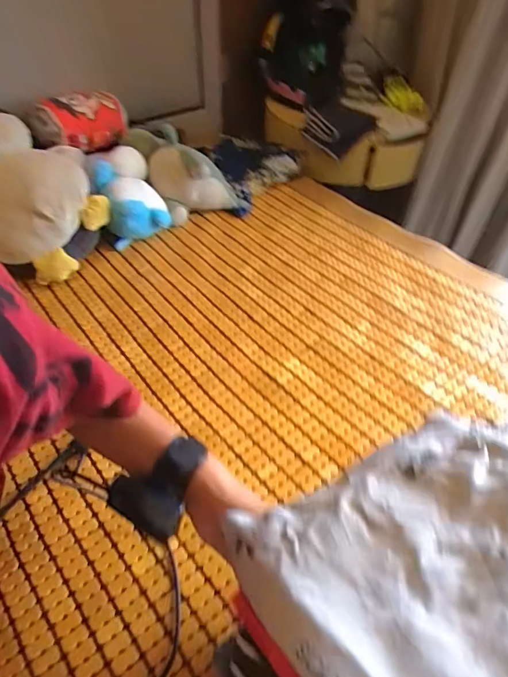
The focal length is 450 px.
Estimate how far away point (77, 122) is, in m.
0.993
